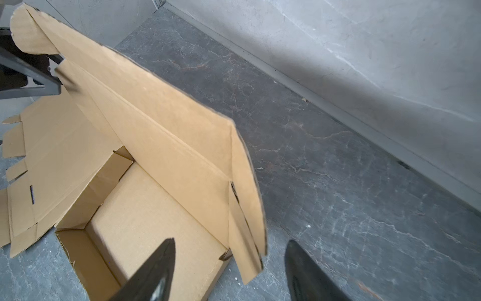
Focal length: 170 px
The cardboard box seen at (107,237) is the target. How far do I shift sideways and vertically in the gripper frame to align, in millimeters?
232 millimeters left and 199 millimeters down.
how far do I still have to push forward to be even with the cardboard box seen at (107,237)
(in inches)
6.4 inches.
